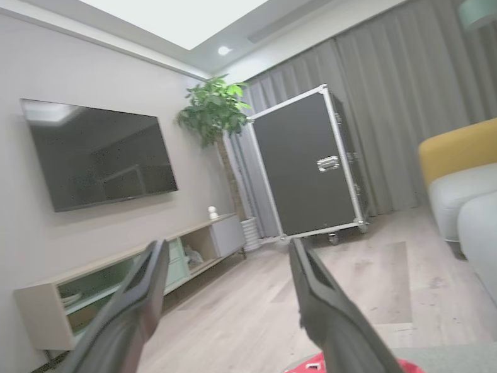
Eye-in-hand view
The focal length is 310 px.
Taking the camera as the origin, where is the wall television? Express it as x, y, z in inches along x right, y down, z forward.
(-36.5, -20.1, 88.7)

